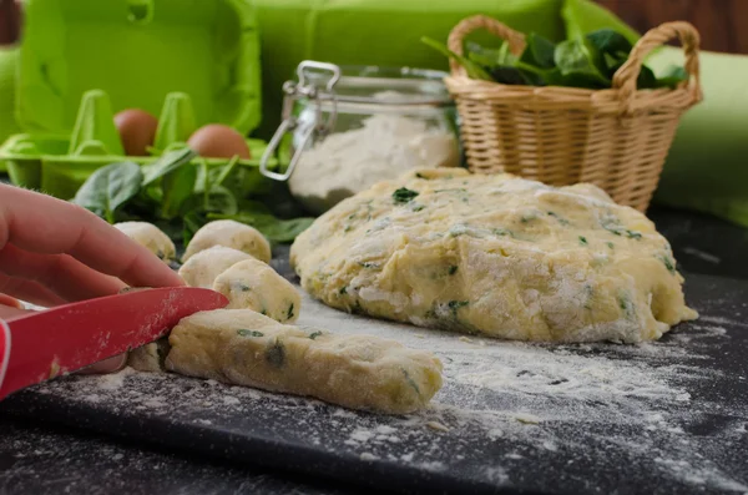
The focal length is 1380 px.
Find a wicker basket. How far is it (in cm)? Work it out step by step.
Position in the image: (575, 120)
Opposite edges: (460, 117), (677, 122)
Span in pixels = √((677 - 460)² + (122 - 117)²) = 217 px
True span ≈ 12.8 cm
Distance from the camera = focal length · true span / span in pixels = 1380 · 12.8 / 217 = 81.4 cm
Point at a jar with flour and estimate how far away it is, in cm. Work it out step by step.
Position in the image: (360, 129)
Opposite edges: (263, 156), (453, 106)
Span in pixels = √((453 - 263)² + (156 - 106)²) = 196 px
True span ≈ 12.1 cm
Distance from the camera = focal length · true span / span in pixels = 1380 · 12.1 / 196 = 85.2 cm
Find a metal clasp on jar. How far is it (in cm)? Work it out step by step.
Position in the image: (293, 122)
Opposite edges: (272, 178), (327, 64)
Span in pixels = √((327 - 272)² + (178 - 64)²) = 127 px
True span ≈ 7.9 cm
Distance from the camera = focal length · true span / span in pixels = 1380 · 7.9 / 127 = 85.8 cm
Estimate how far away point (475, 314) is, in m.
0.643
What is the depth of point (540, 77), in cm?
82.9
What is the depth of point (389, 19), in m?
1.051
